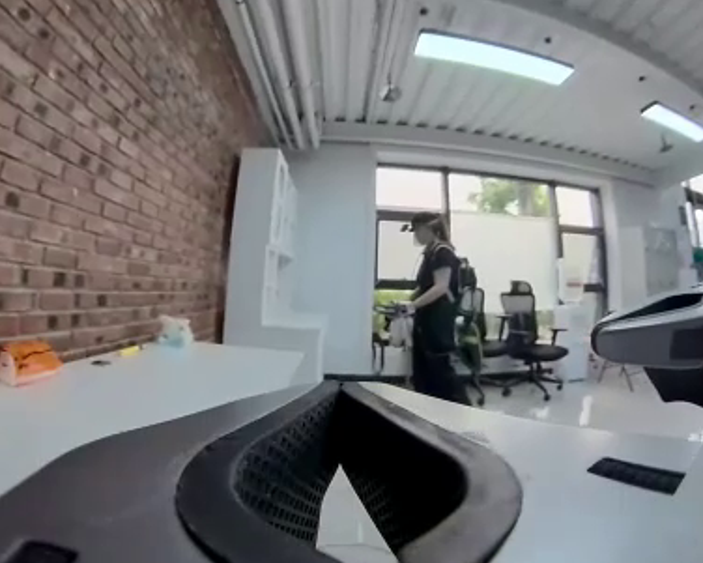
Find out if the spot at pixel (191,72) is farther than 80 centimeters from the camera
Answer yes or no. yes
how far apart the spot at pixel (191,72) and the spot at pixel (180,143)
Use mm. The distance is about 367 millimeters.
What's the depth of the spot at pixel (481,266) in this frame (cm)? It's roughly 336.7 centimeters from the lens.
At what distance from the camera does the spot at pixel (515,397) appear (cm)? Somewhere near 246.3 centimeters.
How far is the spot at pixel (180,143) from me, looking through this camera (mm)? Estimated at 1060 millimeters.
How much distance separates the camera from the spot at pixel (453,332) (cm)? It's roughly 182.6 centimeters from the lens.
